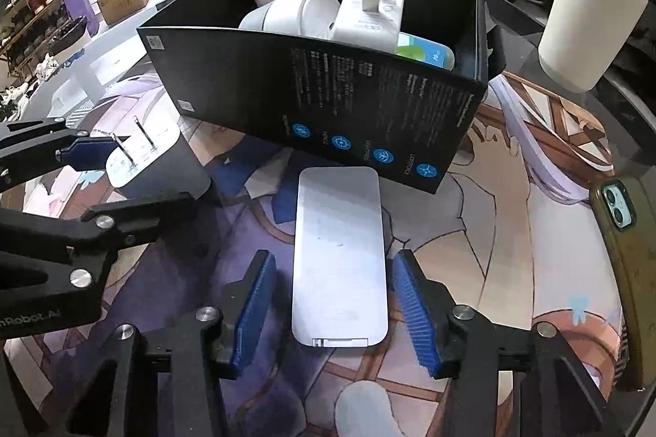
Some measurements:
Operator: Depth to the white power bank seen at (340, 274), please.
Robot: 119 mm
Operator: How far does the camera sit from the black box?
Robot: 117 mm
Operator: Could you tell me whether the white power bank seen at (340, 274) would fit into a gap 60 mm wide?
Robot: yes
